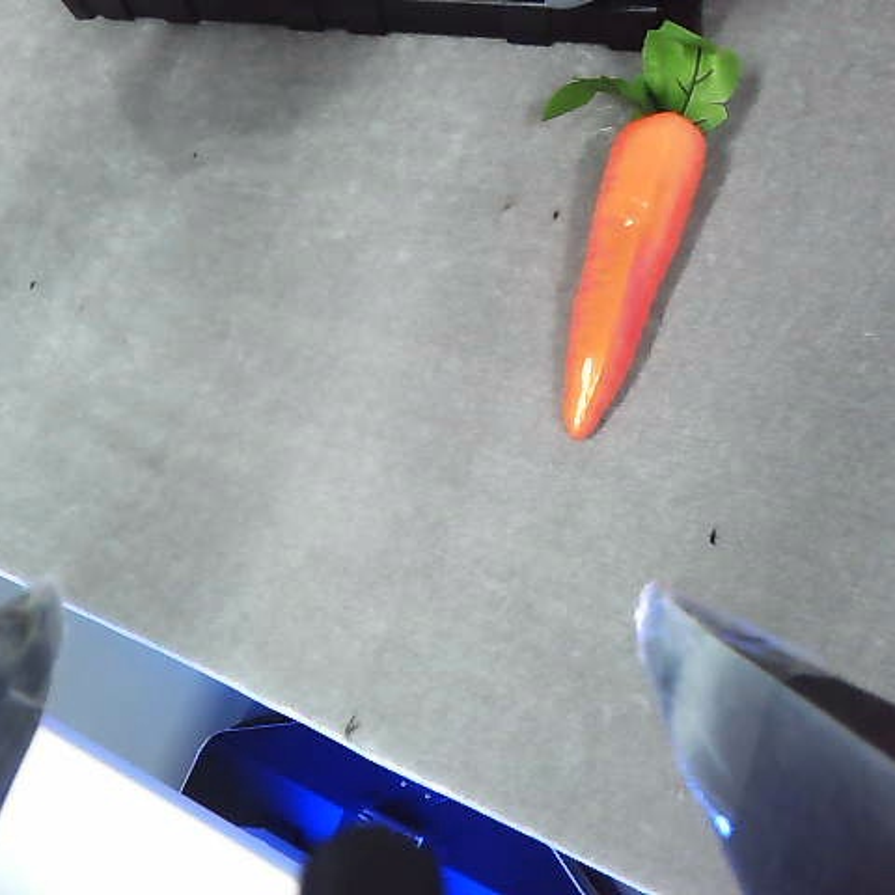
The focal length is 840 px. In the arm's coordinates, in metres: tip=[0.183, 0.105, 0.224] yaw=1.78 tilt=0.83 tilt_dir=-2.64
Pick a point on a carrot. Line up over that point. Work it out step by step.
Carrot: at (636, 261)
Where the gripper would land: (523, 732)
Offset right in the image ≈ 0.063 m
Offset up in the image ≈ 0.178 m
Image right, in the arm's axes = (cos(yaw), sin(yaw)) = (cos(1.78), sin(1.78)) = (-0.208, 0.978)
Image up, in the arm's axes = (-sin(yaw), cos(yaw)) = (-0.978, -0.208)
Move = offset right × image right + offset up × image up = 0.063 × (-0.208, 0.978) + 0.178 × (-0.978, -0.208) = (-0.187, 0.025) m
Target = tip + move = (0.183, 0.105) + (-0.187, 0.025) = (-0.004, 0.130) m
Distance to move = √((-0.187)² + 0.025²) = 0.189 m
Lined up before moving (within 0.02 m)? 0.189 ≥ 0.02, so no
